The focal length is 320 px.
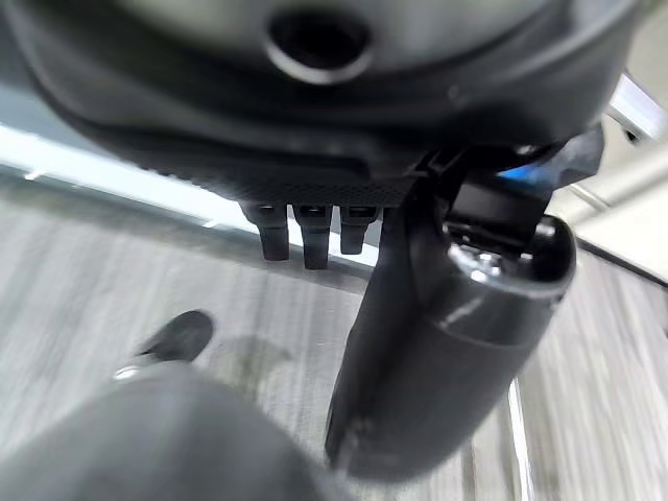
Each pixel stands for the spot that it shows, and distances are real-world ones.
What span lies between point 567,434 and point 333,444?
3.049ft

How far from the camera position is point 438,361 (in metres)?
0.067

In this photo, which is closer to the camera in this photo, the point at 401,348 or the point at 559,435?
the point at 401,348

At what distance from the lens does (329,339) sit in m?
0.603

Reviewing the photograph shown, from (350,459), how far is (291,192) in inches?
2.96

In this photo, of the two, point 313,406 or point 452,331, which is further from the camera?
point 313,406

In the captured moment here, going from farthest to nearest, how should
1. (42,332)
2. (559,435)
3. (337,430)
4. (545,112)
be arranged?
(559,435) → (42,332) → (337,430) → (545,112)

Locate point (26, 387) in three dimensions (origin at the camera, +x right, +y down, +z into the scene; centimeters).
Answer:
(-43.3, 16.6, 42.1)

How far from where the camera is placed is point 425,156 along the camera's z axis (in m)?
0.059

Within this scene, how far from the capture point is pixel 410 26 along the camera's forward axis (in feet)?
0.135

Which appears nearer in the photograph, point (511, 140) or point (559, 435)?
point (511, 140)

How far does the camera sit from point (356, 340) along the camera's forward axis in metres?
0.091

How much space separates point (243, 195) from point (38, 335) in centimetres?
56.5

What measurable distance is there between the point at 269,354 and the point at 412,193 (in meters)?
0.535

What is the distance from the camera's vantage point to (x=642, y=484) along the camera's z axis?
2.654ft

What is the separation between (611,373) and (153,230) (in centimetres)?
121.3

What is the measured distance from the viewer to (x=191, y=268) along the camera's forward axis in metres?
0.552

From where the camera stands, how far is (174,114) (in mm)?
52

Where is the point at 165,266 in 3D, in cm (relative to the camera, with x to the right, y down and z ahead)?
(-31.0, 0.5, 53.6)

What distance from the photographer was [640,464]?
0.831 metres

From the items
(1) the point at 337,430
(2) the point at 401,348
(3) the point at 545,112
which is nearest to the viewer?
(3) the point at 545,112

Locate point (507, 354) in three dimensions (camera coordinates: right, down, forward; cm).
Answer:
(3.1, 1.7, 6.1)

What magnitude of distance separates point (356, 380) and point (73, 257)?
59.0cm
